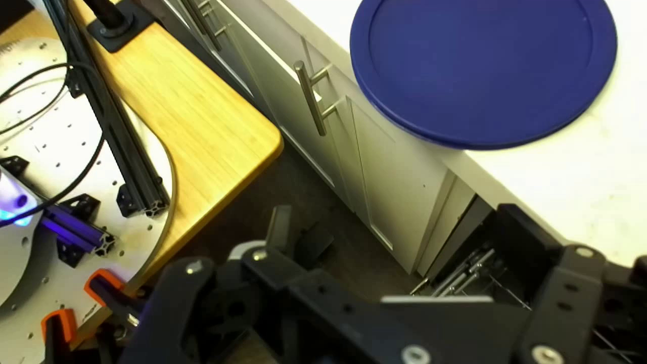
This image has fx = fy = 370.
Query: Please determine whether the point at column 319, row 151 is closer to the camera than the point at column 301, row 170. Return a boolean.
Result: True
Query: Depth of the point at column 247, row 75 from the viewer?
Result: About 0.945 meters
Query: Now determine: the point at column 89, row 249 or the point at column 537, row 240, which is farther from the camera?
Result: The point at column 89, row 249
Query: Determine whether the point at column 153, row 232 is positioned farther from the camera than the point at column 301, row 17. Return a boolean.
Result: True
Query: I need the actual distance from the point at column 153, row 232 to the point at column 301, row 170, not the on-screen one.
Result: About 0.883 meters
Query: Measure the point at column 89, row 249 to the point at column 247, row 75, straight line.
Result: About 0.653 meters
Query: I want to know how far the point at column 537, row 240 is from the point at column 319, row 151.
Result: About 0.755 meters
